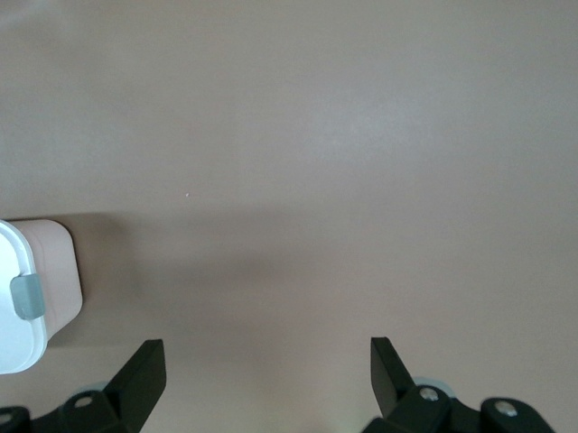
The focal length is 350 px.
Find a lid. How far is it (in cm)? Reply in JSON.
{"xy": [23, 328], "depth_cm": 51.0}
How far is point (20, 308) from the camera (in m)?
0.498
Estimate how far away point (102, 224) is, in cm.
64.1
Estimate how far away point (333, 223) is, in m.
0.619
